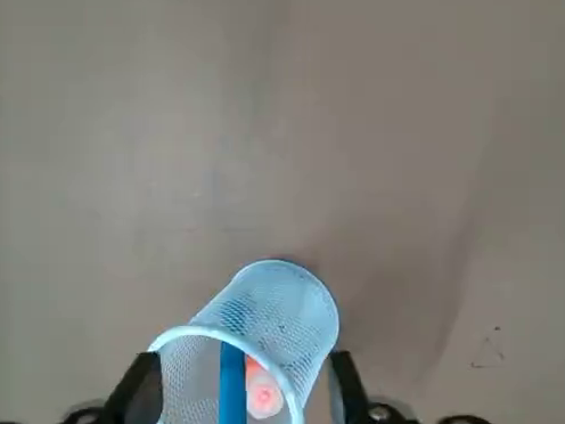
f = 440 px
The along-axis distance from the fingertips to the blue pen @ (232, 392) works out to 65 millimetres.
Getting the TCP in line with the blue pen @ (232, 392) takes 11 millimetres to the left and 46 millimetres down.
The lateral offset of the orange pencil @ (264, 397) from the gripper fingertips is 5 millimetres to the right.
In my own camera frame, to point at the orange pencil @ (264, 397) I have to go down.
